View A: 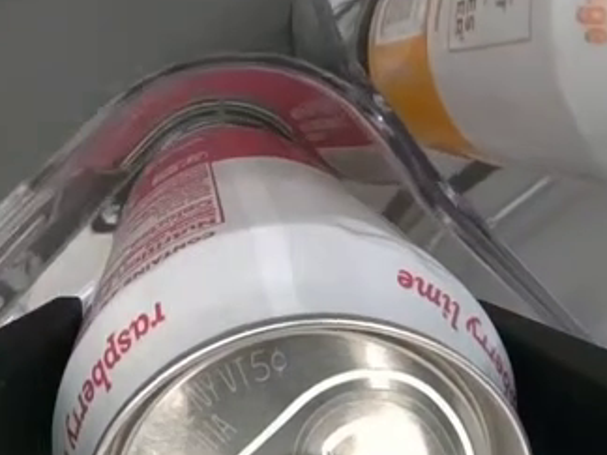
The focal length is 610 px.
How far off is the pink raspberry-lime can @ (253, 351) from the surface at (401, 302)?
19 mm
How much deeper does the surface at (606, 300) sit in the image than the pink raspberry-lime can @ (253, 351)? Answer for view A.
163 mm
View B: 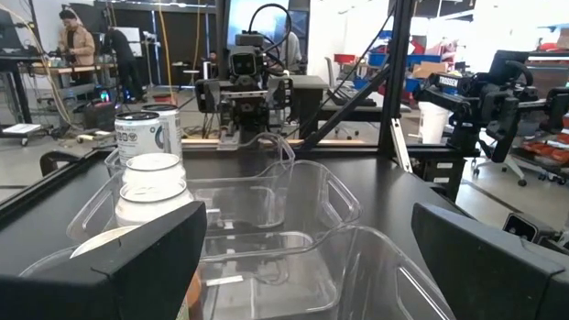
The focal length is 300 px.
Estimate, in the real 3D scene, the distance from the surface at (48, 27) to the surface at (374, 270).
5119 mm
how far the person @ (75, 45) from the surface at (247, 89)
4352 mm
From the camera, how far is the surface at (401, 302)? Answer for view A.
74 mm
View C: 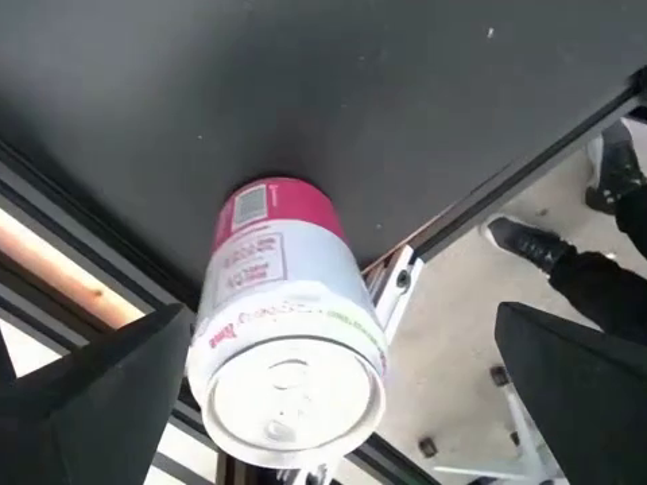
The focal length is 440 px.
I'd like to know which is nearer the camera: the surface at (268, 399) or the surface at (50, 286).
The surface at (268, 399)
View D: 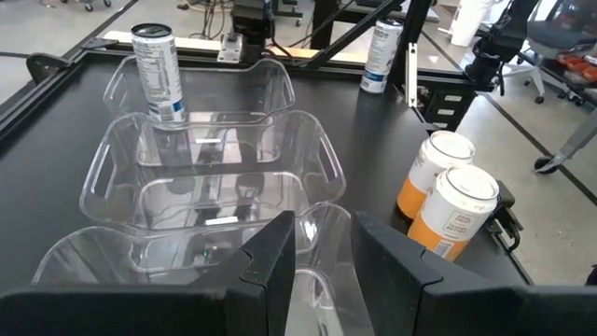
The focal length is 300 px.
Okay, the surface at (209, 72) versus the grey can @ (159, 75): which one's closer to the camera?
The grey can @ (159, 75)
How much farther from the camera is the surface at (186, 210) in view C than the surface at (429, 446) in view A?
160 mm
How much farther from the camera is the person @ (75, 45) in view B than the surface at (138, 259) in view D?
3456 mm
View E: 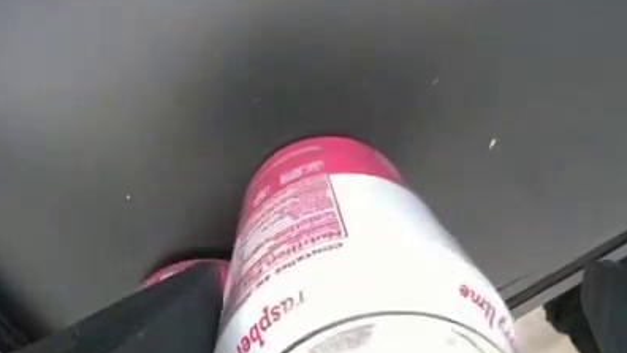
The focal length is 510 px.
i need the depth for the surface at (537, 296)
238 mm
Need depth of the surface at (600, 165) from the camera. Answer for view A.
101 mm
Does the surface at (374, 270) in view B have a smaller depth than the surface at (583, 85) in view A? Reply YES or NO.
NO
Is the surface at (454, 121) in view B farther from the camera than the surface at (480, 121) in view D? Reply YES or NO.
NO
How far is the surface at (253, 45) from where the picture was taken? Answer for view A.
195 mm
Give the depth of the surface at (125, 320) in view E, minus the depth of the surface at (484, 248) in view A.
-140 mm
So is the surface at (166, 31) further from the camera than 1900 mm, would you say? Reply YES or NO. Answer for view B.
YES
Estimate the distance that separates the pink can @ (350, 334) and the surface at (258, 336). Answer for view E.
16 mm
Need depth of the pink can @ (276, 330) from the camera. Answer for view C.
130 mm
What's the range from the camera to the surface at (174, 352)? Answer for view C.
93 mm
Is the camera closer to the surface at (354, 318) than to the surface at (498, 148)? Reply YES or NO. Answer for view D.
YES
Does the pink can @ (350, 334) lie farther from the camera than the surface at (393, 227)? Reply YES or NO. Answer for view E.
NO
